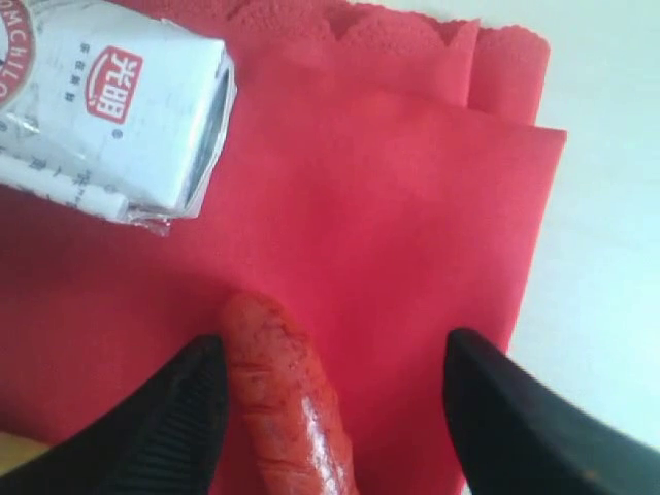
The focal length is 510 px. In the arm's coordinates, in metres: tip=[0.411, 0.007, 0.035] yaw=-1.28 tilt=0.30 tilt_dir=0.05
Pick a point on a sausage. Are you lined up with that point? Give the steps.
Sausage: pixel (284, 402)
Going straight down, the gripper lands at: (320, 323)
Gap right in the image ≈ -0.011 m
Gap up in the image ≈ -0.017 m
Image right, in the arm's axes = (cos(yaw), sin(yaw)) = (cos(-1.28), sin(-1.28)) = (0.287, -0.958)
Image up, in the arm's axes = (-sin(yaw), cos(yaw)) = (0.958, 0.287)
Move = gap right · image right + gap up · image up = -0.011 · (0.287, -0.958) + (-0.017) · (0.958, 0.287) = (-0.019, 0.006) m
Goal = tip + move = (0.411, 0.007) + (-0.019, 0.006) = (0.392, 0.013) m
Length of the move = √((-0.019)² + 0.006²) = 0.01992 m
Lined up (within 0.02 m)? 0.01992 < 0.02, so yes
